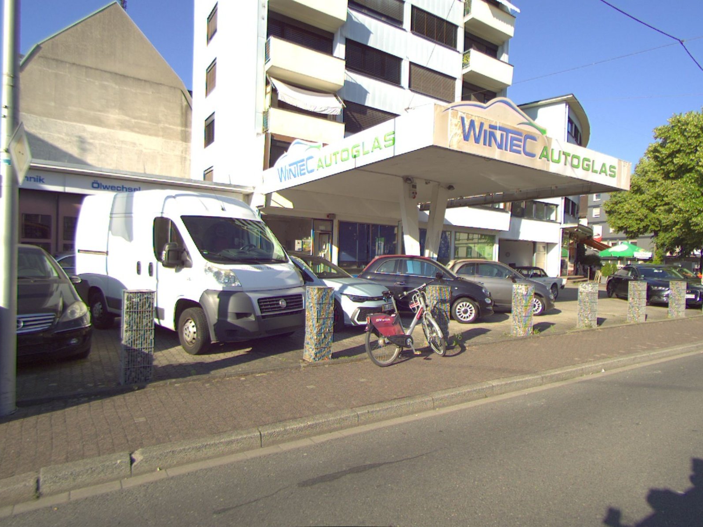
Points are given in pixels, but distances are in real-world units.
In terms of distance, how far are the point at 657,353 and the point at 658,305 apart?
333 inches

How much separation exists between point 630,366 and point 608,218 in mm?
47939

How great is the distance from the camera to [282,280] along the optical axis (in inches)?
269

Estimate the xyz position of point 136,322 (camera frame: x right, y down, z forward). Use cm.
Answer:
(-241, 63, 482)

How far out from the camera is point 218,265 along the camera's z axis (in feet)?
20.4

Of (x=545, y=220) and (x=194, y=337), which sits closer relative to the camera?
(x=194, y=337)

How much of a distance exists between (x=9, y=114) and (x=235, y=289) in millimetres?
3112

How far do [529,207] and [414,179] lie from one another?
18.2 m

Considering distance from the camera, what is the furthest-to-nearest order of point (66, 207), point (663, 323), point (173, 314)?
point (66, 207)
point (663, 323)
point (173, 314)

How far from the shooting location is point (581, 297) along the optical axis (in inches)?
391

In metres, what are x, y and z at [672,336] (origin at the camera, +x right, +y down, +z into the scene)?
(6.62, 1.44, 8.95)

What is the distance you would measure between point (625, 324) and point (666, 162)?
21.5 metres

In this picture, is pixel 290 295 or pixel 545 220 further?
pixel 545 220

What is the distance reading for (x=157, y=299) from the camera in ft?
21.7

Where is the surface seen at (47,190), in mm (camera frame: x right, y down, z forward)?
(-9965, -2305, 14096)

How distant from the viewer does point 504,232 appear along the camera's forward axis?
26.0 m

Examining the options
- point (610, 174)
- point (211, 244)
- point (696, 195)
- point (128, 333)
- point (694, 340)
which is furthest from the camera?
point (696, 195)

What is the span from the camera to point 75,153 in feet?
101

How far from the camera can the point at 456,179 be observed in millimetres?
14716

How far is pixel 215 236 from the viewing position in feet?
26.5

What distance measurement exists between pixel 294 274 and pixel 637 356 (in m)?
6.02

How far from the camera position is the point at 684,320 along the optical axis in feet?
37.2

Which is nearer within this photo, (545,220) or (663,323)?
(663,323)
